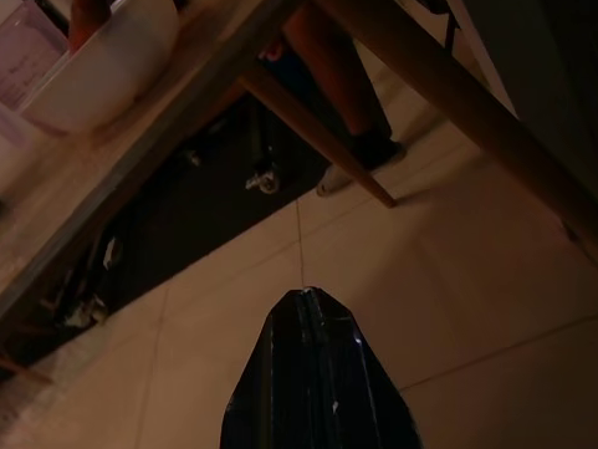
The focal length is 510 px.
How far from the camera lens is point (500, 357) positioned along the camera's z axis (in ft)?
2.928

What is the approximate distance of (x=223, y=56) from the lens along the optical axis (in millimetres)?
406

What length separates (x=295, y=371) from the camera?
0.077 meters

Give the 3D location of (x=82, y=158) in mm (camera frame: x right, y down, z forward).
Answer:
(-221, -68, 508)

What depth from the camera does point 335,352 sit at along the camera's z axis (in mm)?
80

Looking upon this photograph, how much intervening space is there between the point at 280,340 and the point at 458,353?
3.059 ft

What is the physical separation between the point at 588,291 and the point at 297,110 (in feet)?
2.117

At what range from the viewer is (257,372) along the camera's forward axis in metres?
0.081

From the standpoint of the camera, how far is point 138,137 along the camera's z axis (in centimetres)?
41.7

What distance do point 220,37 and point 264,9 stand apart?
0.042 metres

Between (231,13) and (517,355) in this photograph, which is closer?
(231,13)

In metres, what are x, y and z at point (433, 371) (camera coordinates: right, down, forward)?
(0.253, 0.276, 0.948)

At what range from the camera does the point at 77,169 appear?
49.3 centimetres

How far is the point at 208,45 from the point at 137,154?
0.362ft

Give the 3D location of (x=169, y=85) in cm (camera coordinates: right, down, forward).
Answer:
(-11.2, -12.1, 43.8)

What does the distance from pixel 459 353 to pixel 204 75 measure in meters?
0.741

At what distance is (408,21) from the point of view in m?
0.480

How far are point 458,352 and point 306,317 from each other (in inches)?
36.58

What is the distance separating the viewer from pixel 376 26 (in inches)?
18.42
